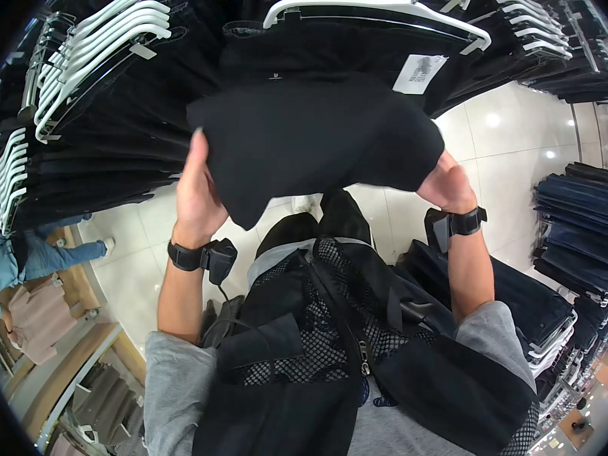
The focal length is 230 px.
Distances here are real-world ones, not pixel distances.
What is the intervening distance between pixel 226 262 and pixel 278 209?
1.033m

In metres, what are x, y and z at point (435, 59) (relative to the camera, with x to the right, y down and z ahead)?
(0.228, -0.304, 0.284)

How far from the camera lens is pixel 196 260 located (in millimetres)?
292

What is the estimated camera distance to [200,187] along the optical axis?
23.5cm

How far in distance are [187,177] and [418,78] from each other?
45.0cm

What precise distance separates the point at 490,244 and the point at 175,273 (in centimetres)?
183.4

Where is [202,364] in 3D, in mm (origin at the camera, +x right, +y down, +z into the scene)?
(-147, 191, 265)

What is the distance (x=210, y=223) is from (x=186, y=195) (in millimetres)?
66

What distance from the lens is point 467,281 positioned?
0.301m

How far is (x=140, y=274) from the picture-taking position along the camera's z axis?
4.453 ft

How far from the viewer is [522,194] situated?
1252 millimetres

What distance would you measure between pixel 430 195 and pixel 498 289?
2.870 feet

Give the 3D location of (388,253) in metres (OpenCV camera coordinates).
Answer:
(0.538, 0.163, 1.417)

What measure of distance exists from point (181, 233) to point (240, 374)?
188 millimetres

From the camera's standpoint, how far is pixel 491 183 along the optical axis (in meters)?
1.196

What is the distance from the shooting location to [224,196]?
0.240 meters

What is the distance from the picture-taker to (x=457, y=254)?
30.6cm

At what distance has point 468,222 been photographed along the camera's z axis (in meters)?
0.268
